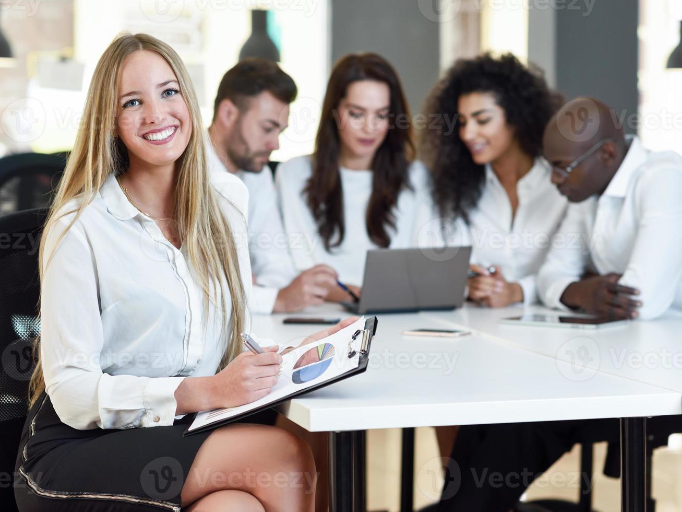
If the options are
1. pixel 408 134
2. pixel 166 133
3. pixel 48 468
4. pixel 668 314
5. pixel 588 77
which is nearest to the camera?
pixel 48 468

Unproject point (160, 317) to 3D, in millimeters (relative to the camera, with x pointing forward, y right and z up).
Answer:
(1469, -322, -110)

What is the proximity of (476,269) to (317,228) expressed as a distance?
0.56m

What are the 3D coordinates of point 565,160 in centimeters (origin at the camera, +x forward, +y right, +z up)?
(242, 66, 28)

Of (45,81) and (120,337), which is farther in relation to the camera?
(45,81)

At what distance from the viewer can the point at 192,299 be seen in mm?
1517

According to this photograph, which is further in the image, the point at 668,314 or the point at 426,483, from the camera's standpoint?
the point at 426,483

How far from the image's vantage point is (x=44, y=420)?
1.43 metres

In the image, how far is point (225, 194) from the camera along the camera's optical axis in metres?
1.76

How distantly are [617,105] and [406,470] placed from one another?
2620 mm

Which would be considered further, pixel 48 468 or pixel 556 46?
pixel 556 46

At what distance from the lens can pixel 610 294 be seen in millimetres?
2199

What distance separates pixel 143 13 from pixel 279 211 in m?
3.88

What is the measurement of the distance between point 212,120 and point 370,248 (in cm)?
79

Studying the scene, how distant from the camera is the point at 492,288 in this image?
2.56 meters

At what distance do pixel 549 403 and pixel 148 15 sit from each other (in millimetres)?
5645

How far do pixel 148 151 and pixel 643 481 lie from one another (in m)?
1.04

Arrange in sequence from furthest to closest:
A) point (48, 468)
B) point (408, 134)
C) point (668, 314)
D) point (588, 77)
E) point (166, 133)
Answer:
point (588, 77) → point (408, 134) → point (668, 314) → point (166, 133) → point (48, 468)

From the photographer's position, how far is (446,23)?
638 cm

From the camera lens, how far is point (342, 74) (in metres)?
2.88

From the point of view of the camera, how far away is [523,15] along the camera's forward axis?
4975mm

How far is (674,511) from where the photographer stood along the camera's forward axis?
278 cm

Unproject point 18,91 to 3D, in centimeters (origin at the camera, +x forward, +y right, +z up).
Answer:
(621, -244, 125)
